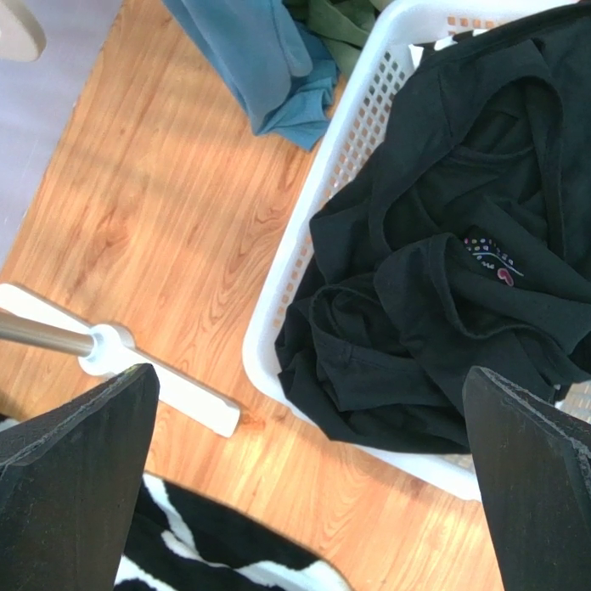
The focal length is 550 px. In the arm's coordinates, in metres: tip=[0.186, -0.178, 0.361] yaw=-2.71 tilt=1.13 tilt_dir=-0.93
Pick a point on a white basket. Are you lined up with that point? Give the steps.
White basket: pixel (420, 28)
Where the gripper would land if lowered vertically: (476, 417)
Offset right in the image ~ -0.017 m
Offset up in the image ~ 0.313 m
Image right, in the arm's axes = (cos(yaw), sin(yaw)) = (cos(-2.71), sin(-2.71)) = (-0.908, -0.418)
Image up, in the arm's axes = (-sin(yaw), cos(yaw)) = (0.418, -0.908)
Move = offset right * image right + offset up * image up = -0.017 * (-0.908, -0.418) + 0.313 * (0.418, -0.908) = (0.146, -0.277) m
Target = tip + move = (0.186, -0.178) + (0.146, -0.277) = (0.332, -0.455) m
Distance to move = sqrt(0.146**2 + (-0.277)**2) = 0.313 m
Lined up (within 0.02 m)? 0.313 >= 0.02, so no
